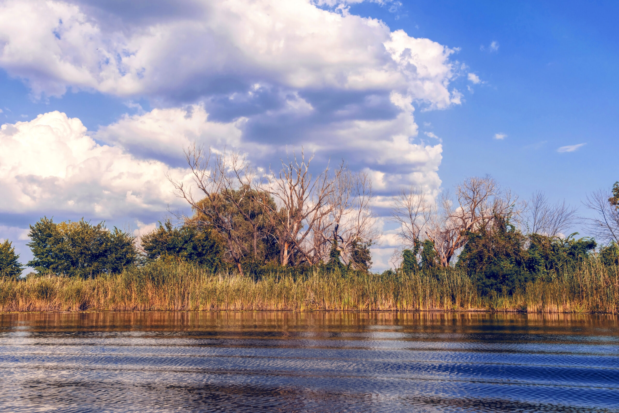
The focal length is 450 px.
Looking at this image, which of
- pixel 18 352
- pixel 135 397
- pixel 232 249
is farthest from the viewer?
pixel 232 249

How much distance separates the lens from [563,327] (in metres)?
13.5

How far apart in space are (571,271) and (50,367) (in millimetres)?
21664

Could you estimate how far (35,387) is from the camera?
634cm

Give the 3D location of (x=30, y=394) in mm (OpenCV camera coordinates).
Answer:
(-3722, 2509, 5980)

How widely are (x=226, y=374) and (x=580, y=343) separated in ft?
26.0

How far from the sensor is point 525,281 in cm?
2381

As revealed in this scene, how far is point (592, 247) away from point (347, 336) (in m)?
22.1

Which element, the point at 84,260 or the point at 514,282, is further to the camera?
the point at 84,260

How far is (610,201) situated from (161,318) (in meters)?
30.9

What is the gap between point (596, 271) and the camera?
2002 centimetres

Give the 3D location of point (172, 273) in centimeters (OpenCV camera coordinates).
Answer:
(-727, 354, 2378)

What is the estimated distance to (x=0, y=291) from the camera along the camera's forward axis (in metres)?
22.7

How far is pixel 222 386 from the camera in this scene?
6.36 meters

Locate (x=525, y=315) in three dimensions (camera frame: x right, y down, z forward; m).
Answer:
(9.27, 4.69, 19.20)

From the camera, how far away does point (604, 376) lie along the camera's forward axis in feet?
22.5

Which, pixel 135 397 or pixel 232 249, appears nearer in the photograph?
pixel 135 397

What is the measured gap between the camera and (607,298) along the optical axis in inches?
761

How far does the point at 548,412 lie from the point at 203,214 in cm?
4540

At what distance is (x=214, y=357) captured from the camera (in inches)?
338

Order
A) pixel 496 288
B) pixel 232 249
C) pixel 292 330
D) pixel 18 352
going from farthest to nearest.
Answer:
1. pixel 232 249
2. pixel 496 288
3. pixel 292 330
4. pixel 18 352

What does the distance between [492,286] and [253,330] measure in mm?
14965
